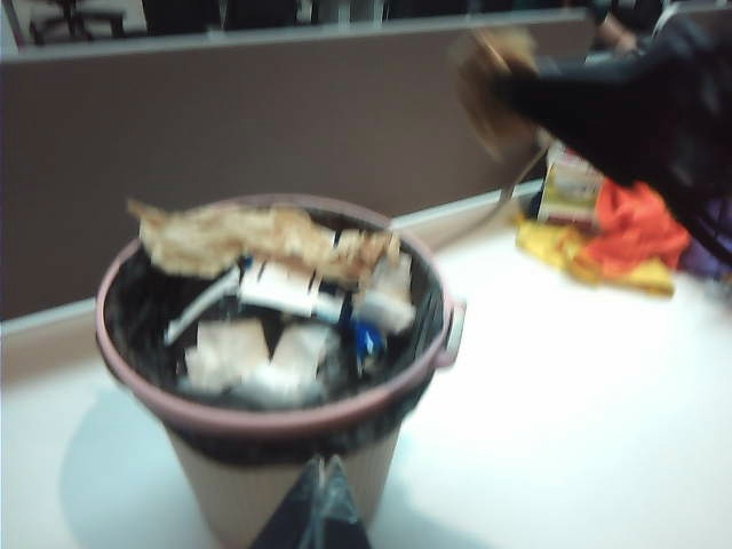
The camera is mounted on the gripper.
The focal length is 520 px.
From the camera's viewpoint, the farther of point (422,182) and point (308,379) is point (422,182).
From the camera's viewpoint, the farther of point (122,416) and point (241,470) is point (122,416).
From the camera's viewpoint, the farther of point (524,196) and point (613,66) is point (524,196).
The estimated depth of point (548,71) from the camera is 235mm.
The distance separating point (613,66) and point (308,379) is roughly 258mm.
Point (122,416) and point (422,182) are 565mm apart.
